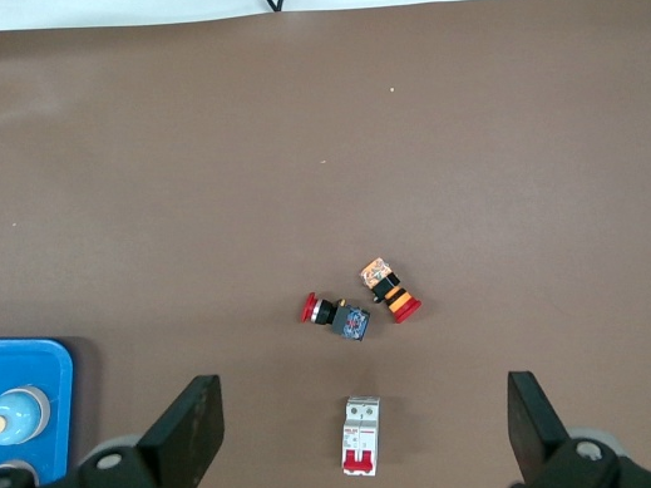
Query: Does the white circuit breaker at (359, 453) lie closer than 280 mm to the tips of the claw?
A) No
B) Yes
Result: A
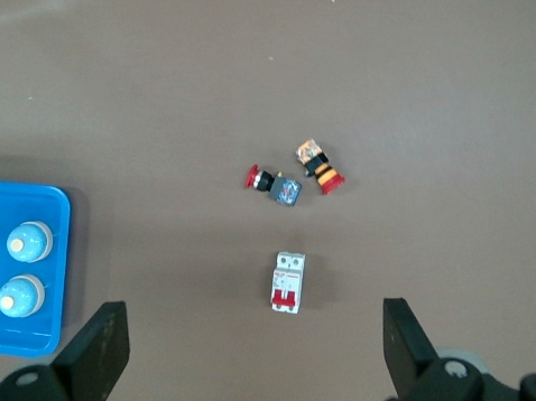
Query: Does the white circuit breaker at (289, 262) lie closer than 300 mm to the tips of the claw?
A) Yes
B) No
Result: B
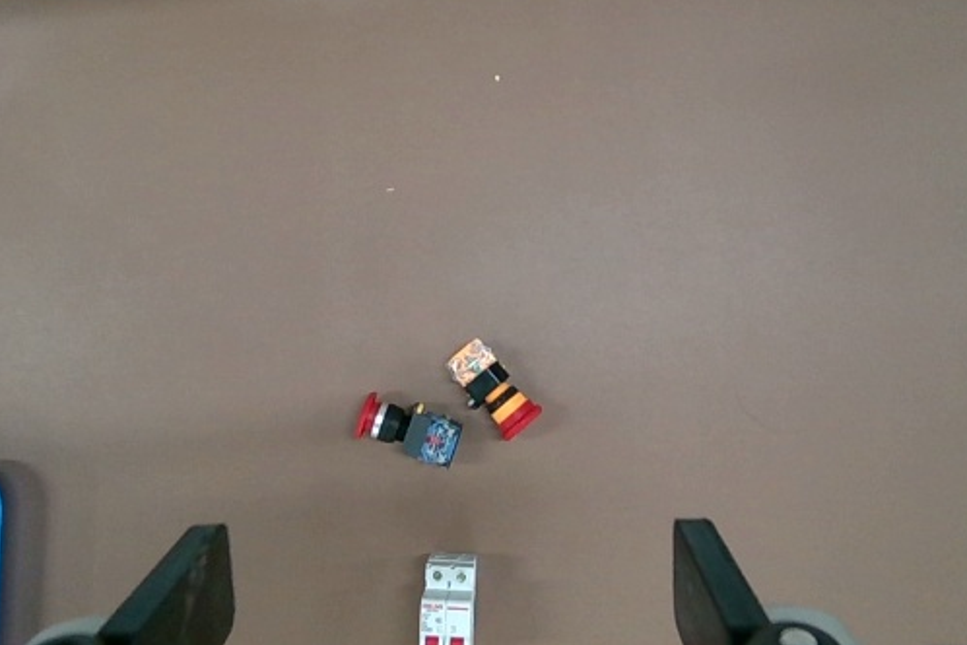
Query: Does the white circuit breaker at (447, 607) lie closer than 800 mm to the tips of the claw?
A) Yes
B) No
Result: A
